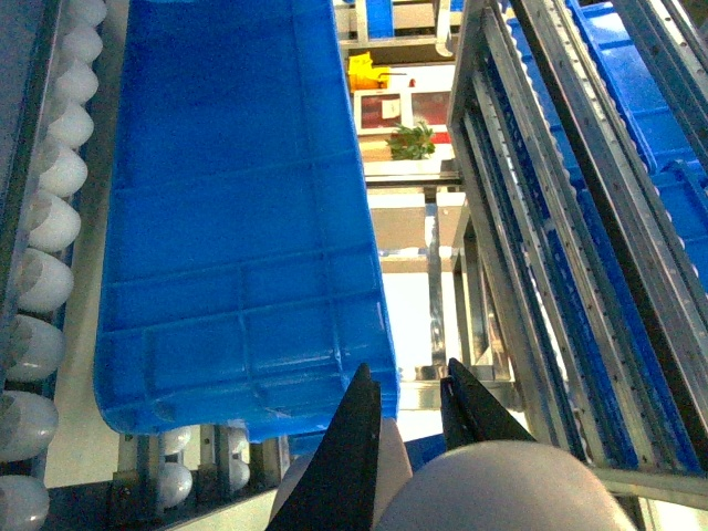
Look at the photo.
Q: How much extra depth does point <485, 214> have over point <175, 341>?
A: approx. 79.9 centimetres
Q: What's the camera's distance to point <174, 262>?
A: approx. 24.7 centimetres
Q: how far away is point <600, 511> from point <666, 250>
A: approx. 56.5 centimetres
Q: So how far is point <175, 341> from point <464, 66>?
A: approx. 98.3 centimetres
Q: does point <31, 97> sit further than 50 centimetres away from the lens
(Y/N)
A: N
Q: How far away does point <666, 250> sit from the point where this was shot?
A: approx. 51.6 centimetres
